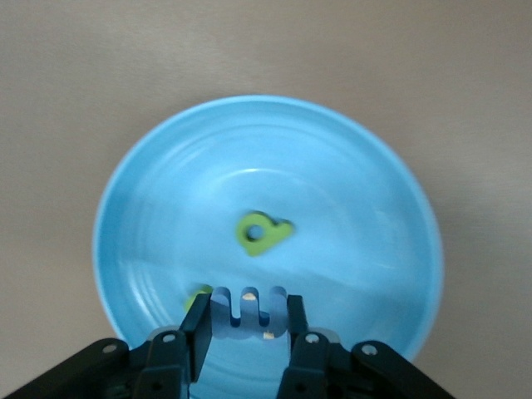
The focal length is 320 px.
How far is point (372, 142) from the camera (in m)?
0.161
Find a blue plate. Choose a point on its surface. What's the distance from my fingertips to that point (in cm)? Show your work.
Where the fingertips would meet: at (248, 324), depth ≈ 16.4 cm
Blue plate: at (285, 160), depth ≈ 19.0 cm
Ahead = object depth - fingertip depth = 19.0 - 16.4 = 2.6 cm
Right of the fingertips ≈ 2.0 cm
Down from the fingertips ≈ -8.8 cm
Distance = √(ahead² + right² + down²) = √(2.6² + 2.0² + (-8.8)²) = 9.4 cm
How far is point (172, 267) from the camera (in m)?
0.212
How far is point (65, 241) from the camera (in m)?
0.223
